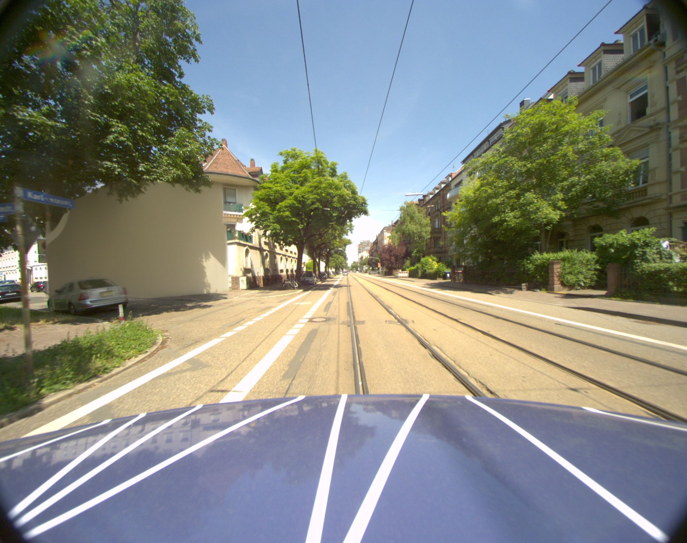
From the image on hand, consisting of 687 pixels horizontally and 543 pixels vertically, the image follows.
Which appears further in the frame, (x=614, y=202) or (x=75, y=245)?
(x=75, y=245)

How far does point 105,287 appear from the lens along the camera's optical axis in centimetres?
1116

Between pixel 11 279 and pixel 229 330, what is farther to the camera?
pixel 229 330

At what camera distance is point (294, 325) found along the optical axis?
25.4 ft

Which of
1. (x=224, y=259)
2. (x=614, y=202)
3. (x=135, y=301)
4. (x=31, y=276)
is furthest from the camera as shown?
(x=31, y=276)

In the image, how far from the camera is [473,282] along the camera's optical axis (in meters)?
20.3

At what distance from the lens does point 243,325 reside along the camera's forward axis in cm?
808

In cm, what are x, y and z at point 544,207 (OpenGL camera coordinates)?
(1029, 343, -1242)

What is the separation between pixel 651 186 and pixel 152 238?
130 feet

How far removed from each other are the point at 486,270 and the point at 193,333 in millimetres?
20735

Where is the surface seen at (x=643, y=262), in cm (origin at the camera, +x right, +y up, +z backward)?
(1149, 44, -927)

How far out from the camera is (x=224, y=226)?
2247 centimetres

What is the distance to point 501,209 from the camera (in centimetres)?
1471

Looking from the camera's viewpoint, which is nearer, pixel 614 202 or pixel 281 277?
pixel 614 202

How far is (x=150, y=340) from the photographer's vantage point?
5783mm

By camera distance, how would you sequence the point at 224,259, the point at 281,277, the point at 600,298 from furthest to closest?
the point at 281,277 > the point at 224,259 > the point at 600,298

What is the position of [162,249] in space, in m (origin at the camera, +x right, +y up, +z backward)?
(-18.76, 2.58, -24.74)

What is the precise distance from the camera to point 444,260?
36.6 metres

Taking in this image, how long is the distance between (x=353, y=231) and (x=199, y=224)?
20118 millimetres

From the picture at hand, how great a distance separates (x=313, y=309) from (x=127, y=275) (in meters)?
30.3

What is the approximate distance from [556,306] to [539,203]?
252 inches

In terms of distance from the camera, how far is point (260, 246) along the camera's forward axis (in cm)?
2477

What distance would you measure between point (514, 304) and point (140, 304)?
66.4 ft
